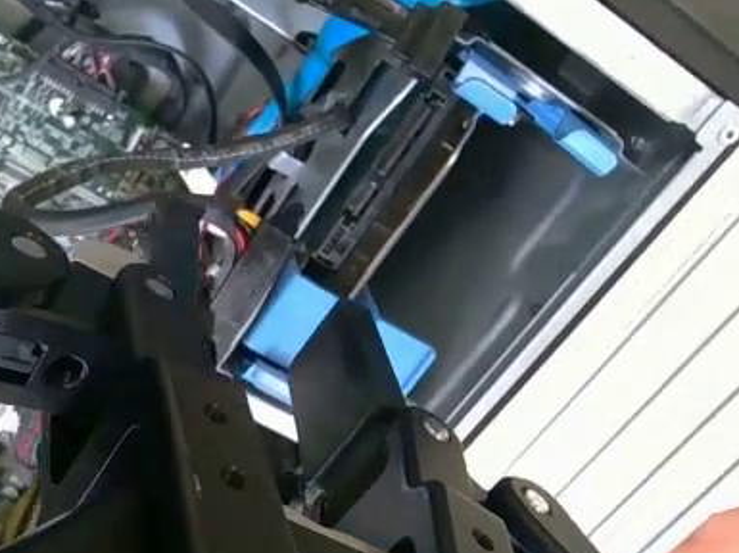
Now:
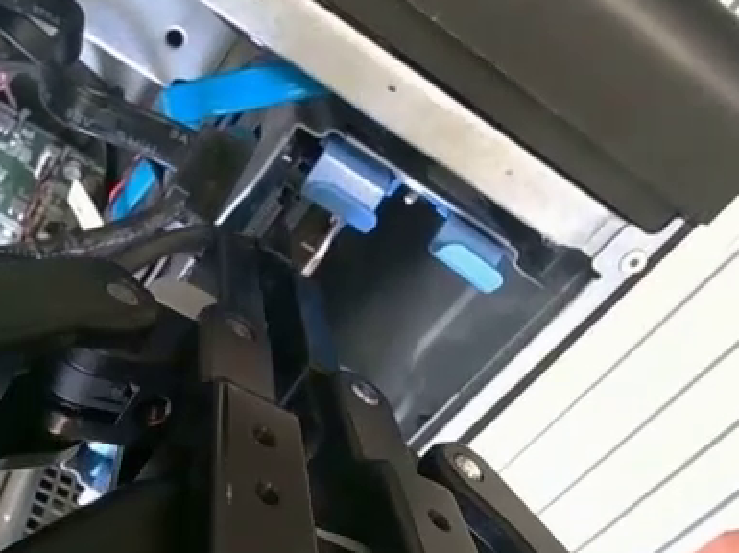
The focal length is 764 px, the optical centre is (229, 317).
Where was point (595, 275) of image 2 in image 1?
[698, 148]
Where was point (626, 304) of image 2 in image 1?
[654, 262]
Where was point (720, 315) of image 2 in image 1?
[737, 269]
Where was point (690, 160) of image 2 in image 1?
out of view
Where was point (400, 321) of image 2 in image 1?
[493, 243]
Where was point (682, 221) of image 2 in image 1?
out of view
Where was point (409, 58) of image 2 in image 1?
out of view
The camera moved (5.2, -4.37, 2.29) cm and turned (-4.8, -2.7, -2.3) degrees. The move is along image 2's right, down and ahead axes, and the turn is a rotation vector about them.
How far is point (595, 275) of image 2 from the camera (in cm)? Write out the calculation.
Same point in image 1: (698, 148)
Lens distortion: small
Without the rotation = (698, 148) rotated by (4.8, 2.7, 2.3) degrees = (768, 94)
Disparity in y = 94 - 275 = -181 px
Pixels from centre = 94 - 317 = -223 px
Depth = (focal length · move down - pixels from centre · move ahead) / disparity = (764 · (-4.37) - (-223) · 2.29) / (-181) = (-3338.68 - (-510.67)) / (-181) = -2828.01 / (-181) = 15.6 cm
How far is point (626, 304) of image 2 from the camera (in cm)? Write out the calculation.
Same point in image 1: (654, 262)
Lens distortion: small
Without the rotation = (654, 262) rotated by (4.8, 2.7, 2.3) degrees = (710, 213)
Disparity in y = 213 - 304 = -91 px
Pixels from centre = 213 - 317 = -104 px
Depth = (focal length · move down - pixels from centre · move ahead) / disparity = (764 · (-4.37) - (-104) · 2.29) / (-91) = (-3338.68 - (-238.16)) / (-91) = -3100.52 / (-91) = 34.1 cm
